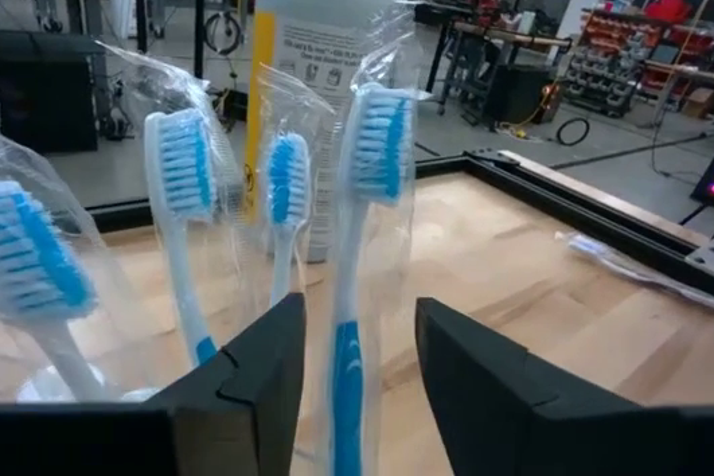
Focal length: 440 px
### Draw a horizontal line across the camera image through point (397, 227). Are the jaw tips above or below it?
below

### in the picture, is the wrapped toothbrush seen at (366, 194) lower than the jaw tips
no

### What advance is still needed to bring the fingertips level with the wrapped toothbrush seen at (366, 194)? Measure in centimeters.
1.0 cm

